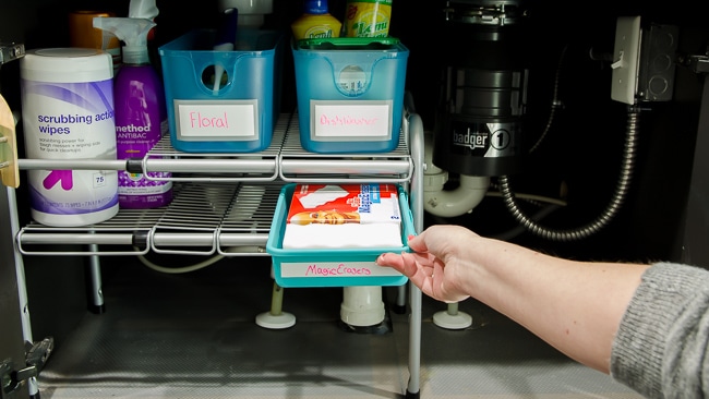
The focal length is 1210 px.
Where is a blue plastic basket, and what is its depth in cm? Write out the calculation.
Position in the image: (332, 257)
Endpoints: (266, 251), (409, 251)
Apparent size = 409 - 266 = 143 px
Actual size ≈ 16.0 cm
Distance from the camera = focal length · actual size / apparent size = 1210 · 16.0 / 143 = 135.4 cm
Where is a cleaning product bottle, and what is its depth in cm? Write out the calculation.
Position in the image: (137, 113)
Endpoints: (129, 17), (146, 207)
Apparent size = √((146 - 129)² + (207 - 17)²) = 191 px
Actual size ≈ 24.1 cm
Distance from the camera = focal length · actual size / apparent size = 1210 · 24.1 / 191 = 152.7 cm
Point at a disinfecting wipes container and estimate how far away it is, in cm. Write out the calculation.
Position in the image: (70, 133)
Endpoints: (63, 48), (74, 225)
Apparent size = √((74 - 63)² + (225 - 48)²) = 177 px
Actual size ≈ 21.0 cm
Distance from the camera = focal length · actual size / apparent size = 1210 · 21.0 / 177 = 143.6 cm
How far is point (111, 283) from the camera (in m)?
1.862
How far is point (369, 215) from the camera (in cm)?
141.5
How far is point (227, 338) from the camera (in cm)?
169.3
